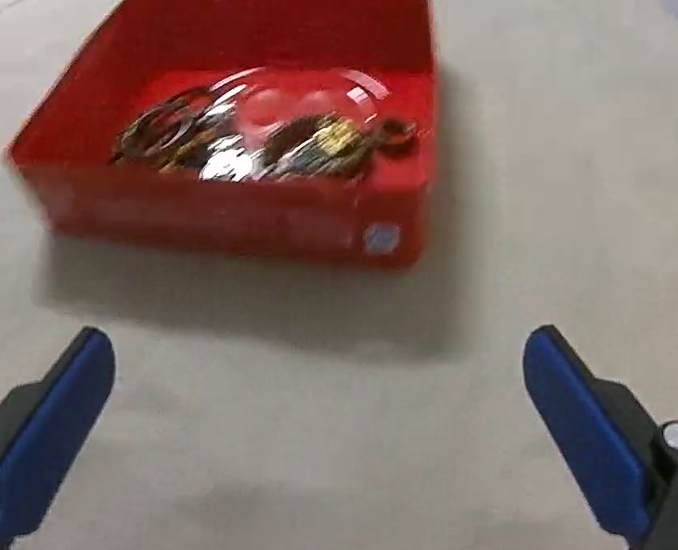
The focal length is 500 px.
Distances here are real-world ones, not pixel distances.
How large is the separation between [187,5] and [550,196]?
335mm

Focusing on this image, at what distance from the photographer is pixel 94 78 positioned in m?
0.32

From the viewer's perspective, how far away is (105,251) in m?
0.29

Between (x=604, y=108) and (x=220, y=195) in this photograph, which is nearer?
(x=220, y=195)

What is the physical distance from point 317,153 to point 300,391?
5.88 inches

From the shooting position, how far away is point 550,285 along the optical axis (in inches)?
10.43

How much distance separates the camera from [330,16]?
1.214 feet

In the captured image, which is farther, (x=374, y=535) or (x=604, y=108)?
(x=604, y=108)

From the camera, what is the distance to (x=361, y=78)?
1.191ft

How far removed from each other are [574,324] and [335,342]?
5.11 inches

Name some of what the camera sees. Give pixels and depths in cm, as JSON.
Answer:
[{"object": "red box", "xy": [237, 224], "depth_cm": 25.6}]

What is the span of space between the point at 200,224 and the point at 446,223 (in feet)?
0.46

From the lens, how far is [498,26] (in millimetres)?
405

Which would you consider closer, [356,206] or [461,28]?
[356,206]

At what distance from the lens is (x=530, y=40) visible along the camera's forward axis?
0.39m

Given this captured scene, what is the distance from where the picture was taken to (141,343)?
256 mm

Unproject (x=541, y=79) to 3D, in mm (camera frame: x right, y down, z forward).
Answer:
(168, -154, 362)

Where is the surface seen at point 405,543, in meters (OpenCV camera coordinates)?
(0.030, 0.122, 0.200)
